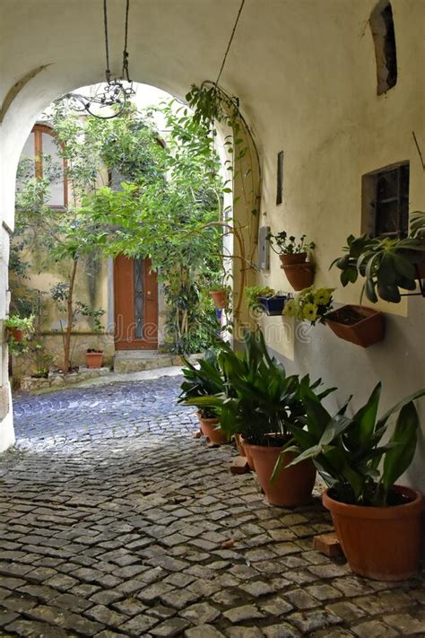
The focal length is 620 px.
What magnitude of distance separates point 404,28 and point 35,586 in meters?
3.02

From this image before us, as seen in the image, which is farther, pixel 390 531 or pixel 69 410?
pixel 69 410

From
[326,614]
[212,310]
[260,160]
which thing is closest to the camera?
[326,614]

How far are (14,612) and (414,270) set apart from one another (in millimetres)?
2064

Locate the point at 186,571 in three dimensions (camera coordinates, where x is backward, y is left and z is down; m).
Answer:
(-2.76, 0.12, 1.13)

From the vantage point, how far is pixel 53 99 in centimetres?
645

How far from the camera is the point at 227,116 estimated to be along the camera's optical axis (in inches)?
245

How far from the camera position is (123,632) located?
89.8 inches

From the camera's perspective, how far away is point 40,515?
3.67m

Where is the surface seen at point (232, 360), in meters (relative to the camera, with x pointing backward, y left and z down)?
(-4.05, -0.13, 0.27)

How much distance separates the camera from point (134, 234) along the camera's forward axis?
7.21m

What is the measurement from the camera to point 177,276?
11273 millimetres

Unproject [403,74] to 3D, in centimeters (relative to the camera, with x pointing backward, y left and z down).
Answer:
(-287, -89, -114)

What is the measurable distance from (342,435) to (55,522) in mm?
1769

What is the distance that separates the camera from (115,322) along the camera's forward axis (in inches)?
468

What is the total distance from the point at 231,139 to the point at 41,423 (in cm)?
407

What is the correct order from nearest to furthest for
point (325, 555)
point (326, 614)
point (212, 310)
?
point (326, 614)
point (325, 555)
point (212, 310)

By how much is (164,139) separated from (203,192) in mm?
3110

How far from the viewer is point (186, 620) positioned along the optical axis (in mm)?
2342

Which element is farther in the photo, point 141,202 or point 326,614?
point 141,202

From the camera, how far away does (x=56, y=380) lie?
10891mm

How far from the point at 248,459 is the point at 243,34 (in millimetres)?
3169

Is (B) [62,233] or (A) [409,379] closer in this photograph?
(A) [409,379]
